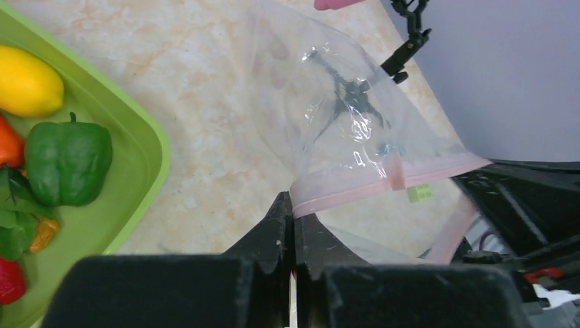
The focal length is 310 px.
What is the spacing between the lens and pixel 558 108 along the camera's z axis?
547 millimetres

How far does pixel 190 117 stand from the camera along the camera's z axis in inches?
17.08

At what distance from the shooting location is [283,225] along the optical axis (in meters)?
0.102

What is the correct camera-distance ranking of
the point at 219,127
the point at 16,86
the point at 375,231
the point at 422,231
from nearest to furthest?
the point at 16,86 < the point at 219,127 < the point at 375,231 < the point at 422,231

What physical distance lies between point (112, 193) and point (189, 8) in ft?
1.023

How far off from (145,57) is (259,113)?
0.179 meters

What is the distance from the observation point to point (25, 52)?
0.328 m

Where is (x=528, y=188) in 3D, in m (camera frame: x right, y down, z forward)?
(0.156, 0.016, 0.198)

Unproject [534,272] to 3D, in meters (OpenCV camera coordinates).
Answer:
(0.157, 0.070, 0.194)

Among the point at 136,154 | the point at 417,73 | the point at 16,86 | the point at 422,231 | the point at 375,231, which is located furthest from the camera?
the point at 417,73

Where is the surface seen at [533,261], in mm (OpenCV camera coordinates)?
(158, 63, 196)

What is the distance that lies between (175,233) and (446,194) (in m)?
0.494

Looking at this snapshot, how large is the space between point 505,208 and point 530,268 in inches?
1.61

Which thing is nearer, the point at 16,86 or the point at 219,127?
the point at 16,86

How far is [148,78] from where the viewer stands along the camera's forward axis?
42.6 centimetres

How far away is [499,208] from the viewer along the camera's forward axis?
216mm

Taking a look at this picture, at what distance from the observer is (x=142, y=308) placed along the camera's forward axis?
0.101ft

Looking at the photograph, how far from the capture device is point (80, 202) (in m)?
0.318

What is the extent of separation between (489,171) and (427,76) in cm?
56.3

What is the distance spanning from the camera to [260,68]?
19.63 inches

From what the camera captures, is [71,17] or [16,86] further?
[71,17]

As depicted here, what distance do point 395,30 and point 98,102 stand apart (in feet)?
1.991

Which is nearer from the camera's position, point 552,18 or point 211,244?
point 211,244
